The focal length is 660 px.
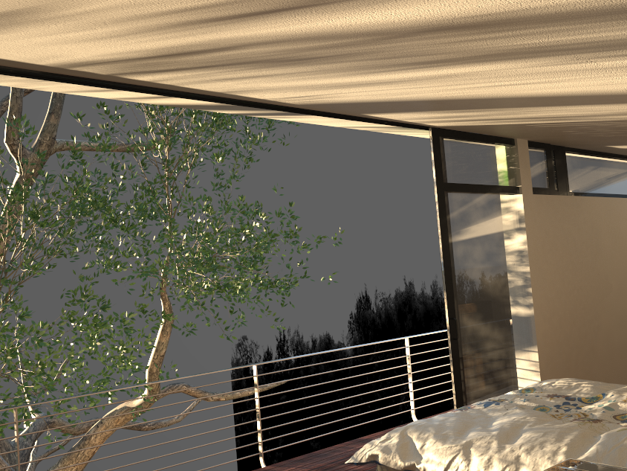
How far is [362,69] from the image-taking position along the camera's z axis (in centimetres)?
294

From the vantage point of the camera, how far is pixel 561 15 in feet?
6.43

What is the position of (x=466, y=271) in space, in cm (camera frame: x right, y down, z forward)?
(122, 28, 512)

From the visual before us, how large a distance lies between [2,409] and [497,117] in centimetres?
357

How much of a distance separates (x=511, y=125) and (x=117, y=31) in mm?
3140

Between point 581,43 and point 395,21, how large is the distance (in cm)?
72

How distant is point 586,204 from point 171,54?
479 cm

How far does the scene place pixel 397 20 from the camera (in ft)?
6.95

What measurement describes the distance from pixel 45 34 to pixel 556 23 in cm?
185

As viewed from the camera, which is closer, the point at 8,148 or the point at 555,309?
the point at 555,309

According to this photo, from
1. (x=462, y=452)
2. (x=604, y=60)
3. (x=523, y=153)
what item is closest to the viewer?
(x=604, y=60)

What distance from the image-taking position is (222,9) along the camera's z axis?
210 centimetres

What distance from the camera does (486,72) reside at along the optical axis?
113 inches

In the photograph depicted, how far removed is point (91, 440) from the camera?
10.8 metres

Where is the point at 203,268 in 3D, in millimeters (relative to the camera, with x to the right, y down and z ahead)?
(-1215, 373, 7522)

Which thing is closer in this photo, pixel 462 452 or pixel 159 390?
pixel 462 452

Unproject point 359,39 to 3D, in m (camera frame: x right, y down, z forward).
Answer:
(0.17, -0.72, 2.40)

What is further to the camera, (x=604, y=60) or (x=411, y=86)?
(x=411, y=86)

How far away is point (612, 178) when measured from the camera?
6.83m

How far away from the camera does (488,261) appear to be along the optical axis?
5.30 m

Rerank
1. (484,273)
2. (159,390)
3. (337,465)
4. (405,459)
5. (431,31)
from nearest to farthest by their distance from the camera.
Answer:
(431,31), (405,459), (337,465), (484,273), (159,390)

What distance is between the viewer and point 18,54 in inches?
117

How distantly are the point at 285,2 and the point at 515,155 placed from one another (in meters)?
4.13
